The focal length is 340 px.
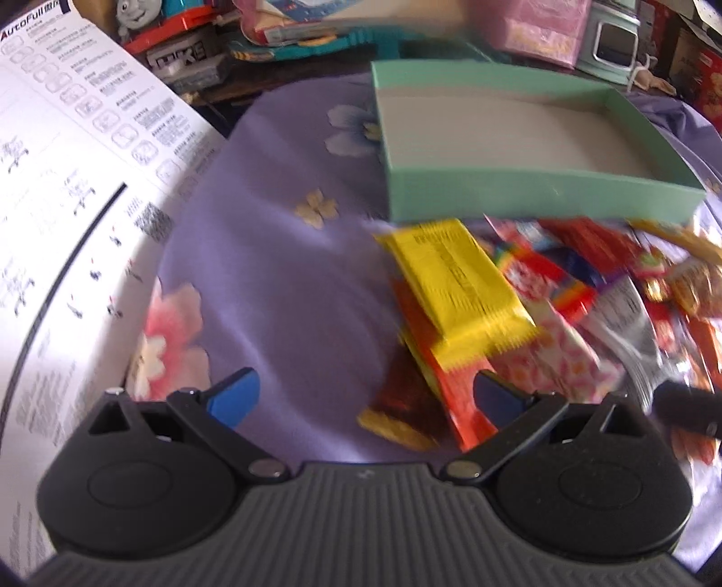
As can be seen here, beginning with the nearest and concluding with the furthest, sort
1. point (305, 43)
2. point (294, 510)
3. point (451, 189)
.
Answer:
point (294, 510)
point (451, 189)
point (305, 43)

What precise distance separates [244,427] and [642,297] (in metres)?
0.31

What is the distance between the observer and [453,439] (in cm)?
17.6

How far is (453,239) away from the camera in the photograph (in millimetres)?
222

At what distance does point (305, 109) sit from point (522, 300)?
35.7cm

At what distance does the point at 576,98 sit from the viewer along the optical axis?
1.204 feet

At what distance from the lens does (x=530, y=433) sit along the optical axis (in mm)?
70

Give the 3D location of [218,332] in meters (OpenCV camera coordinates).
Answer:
(-0.108, 0.032, 0.233)

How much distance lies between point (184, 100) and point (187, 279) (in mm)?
402

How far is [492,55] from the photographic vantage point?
1.452ft

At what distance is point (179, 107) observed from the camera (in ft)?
1.41

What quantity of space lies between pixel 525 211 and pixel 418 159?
121 millimetres

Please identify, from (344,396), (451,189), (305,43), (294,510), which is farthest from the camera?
(305,43)

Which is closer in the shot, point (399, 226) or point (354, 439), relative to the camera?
point (354, 439)

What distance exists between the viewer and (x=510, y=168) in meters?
0.22

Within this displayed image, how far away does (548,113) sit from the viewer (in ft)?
1.22

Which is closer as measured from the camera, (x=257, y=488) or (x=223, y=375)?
(x=257, y=488)

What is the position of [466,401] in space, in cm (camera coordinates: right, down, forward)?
(5.7, 6.2, 17.3)

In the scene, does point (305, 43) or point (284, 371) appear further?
point (305, 43)

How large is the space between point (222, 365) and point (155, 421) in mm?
148

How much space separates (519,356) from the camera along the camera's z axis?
7.45 inches

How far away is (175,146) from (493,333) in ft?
1.59

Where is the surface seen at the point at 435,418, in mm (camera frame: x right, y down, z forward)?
(41, 74, 180)
